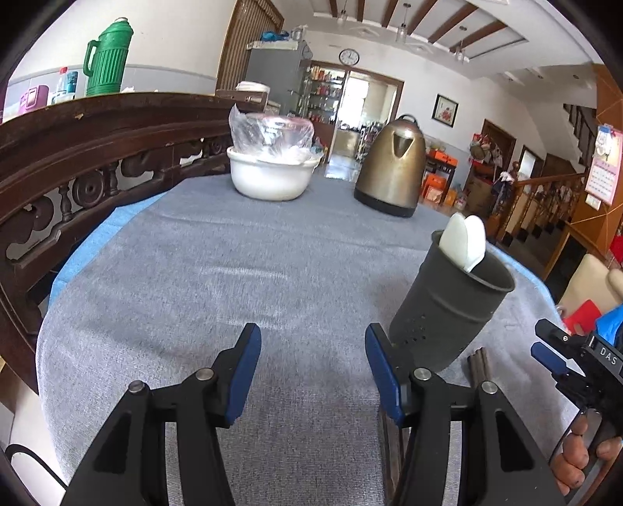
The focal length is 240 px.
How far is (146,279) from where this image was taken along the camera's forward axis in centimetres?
19.8

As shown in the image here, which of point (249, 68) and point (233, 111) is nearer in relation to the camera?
point (233, 111)

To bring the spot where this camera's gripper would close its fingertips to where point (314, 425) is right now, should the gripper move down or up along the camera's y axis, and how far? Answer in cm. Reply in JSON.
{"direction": "down", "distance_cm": 6.4}

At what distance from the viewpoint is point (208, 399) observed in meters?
0.065

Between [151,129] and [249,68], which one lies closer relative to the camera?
[151,129]

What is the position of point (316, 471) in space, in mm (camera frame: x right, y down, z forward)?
(4, 118, 102)

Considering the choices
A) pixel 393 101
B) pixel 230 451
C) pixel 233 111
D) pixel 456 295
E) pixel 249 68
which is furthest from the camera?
pixel 393 101

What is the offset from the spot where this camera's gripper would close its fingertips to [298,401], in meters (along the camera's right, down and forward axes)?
(-0.007, 0.053, 0.011)

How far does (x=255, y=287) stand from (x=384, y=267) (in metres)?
0.176

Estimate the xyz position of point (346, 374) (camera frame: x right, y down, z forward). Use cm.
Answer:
(2.7, 7.9, 16.5)

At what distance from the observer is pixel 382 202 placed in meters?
0.505

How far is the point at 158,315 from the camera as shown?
0.554ft

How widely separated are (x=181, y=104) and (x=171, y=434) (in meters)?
0.535

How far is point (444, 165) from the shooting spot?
10.529ft

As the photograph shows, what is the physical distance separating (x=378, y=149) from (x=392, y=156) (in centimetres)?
3.4

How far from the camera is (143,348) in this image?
0.462ft

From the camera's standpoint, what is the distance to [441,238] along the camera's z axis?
0.163 metres

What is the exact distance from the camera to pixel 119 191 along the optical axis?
30.1 centimetres

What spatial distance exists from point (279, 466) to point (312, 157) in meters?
0.474

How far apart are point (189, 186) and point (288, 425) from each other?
44.5cm

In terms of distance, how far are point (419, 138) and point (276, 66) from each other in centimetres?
258.6

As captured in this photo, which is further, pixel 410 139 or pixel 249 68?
pixel 249 68

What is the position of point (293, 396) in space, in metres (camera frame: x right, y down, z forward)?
(-0.011, 0.085, 0.143)

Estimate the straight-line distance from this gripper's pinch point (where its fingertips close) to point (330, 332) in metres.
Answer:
0.071

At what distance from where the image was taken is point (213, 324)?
178 mm

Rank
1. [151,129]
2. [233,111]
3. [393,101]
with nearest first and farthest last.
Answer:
1. [151,129]
2. [233,111]
3. [393,101]

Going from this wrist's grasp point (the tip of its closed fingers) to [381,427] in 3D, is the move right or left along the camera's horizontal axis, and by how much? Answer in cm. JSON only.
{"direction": "right", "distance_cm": 5.0}
